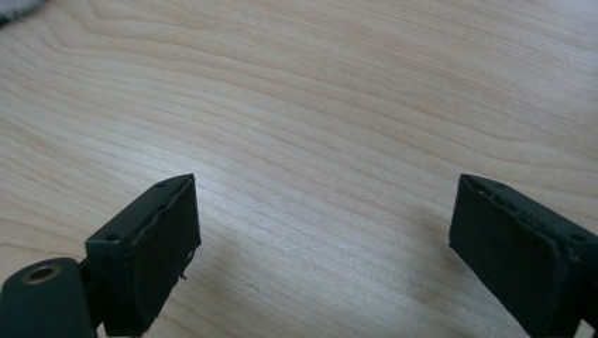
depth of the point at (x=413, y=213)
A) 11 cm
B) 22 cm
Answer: A
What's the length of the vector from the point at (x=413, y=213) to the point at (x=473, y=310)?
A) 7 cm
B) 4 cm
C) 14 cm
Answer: B
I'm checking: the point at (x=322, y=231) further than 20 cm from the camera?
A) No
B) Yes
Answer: A
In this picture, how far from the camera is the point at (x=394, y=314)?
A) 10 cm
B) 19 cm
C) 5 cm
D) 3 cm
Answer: A
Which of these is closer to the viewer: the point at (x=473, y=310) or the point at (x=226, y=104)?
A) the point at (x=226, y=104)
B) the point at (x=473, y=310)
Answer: B
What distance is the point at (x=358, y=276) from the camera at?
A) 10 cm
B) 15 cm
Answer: A
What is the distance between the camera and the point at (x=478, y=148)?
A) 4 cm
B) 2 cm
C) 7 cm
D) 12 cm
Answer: D
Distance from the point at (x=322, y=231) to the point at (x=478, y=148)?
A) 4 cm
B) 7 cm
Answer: B
